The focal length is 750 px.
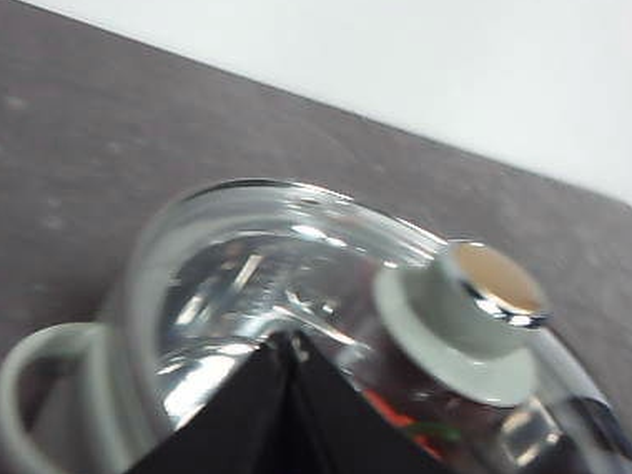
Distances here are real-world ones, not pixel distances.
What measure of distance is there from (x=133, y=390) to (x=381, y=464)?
0.162 m

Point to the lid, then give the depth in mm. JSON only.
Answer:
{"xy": [275, 286], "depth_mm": 374}

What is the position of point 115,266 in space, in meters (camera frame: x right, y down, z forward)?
(-0.130, 0.019, 0.486)

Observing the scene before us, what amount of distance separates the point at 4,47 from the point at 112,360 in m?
0.474

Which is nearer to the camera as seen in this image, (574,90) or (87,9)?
(87,9)

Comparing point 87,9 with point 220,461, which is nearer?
point 220,461

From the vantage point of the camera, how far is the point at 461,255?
0.908 ft

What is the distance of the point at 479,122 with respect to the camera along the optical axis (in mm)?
959

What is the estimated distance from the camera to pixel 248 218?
1.126 feet

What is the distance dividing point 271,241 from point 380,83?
0.565 metres

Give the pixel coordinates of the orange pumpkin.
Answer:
[393, 413]

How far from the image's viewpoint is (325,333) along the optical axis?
1.233ft

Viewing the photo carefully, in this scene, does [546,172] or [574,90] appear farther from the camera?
[546,172]

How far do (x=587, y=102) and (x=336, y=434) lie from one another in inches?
38.12

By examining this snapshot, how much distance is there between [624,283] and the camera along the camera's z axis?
2.977ft

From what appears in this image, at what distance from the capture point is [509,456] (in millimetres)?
360

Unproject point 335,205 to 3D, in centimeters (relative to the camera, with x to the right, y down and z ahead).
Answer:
(0.9, -1.5, 36.4)

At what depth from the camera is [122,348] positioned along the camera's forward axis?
0.246 metres

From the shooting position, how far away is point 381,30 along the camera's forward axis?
2.742 ft
